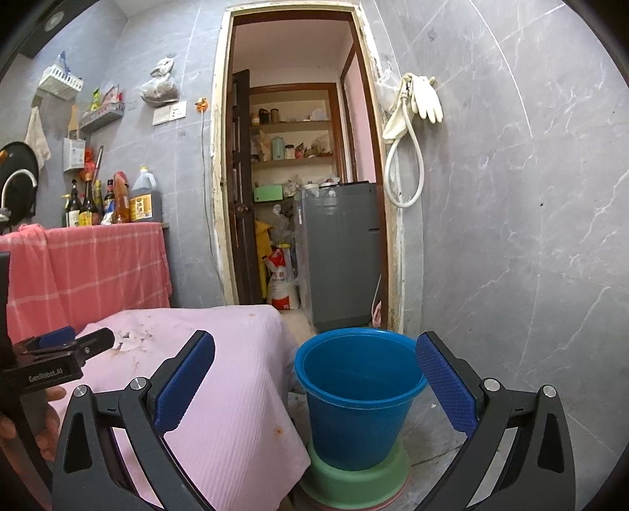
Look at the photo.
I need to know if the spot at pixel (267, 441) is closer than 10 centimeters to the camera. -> Nope.
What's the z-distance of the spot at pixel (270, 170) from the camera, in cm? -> Maybe 210.6 centimeters.
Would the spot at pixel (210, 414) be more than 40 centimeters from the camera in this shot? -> Nope.
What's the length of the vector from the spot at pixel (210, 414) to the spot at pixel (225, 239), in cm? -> It comes to 78.3 centimeters.
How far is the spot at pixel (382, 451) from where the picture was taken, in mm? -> The spot at pixel (382, 451) sits about 377 millimeters away.
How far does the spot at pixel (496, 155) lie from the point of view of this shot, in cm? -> The depth is 45.7 centimeters.
